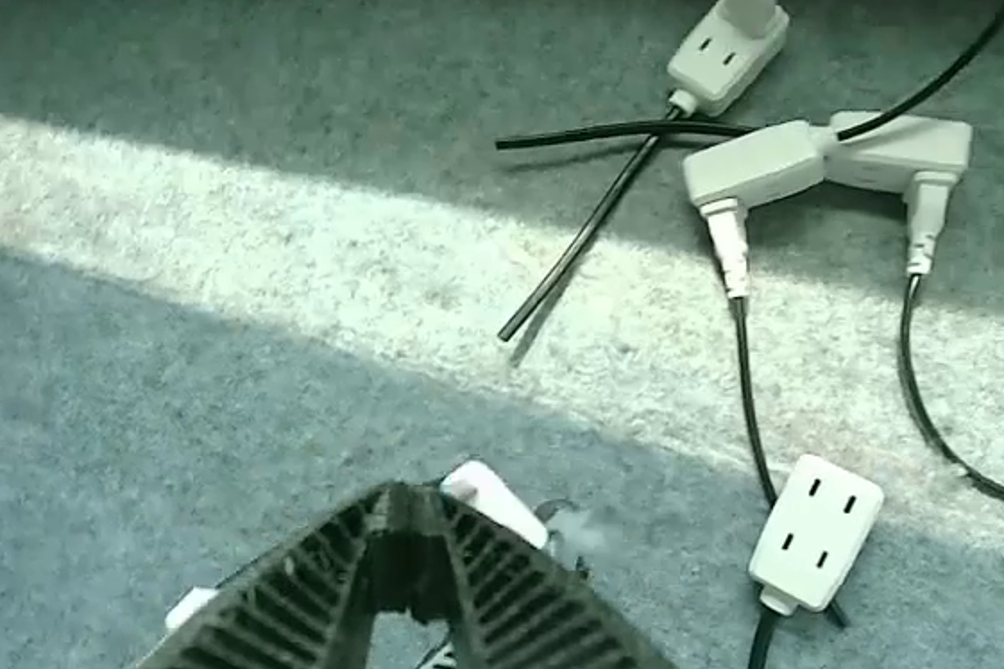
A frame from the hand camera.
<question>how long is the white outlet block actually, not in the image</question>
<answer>4.9 cm</answer>
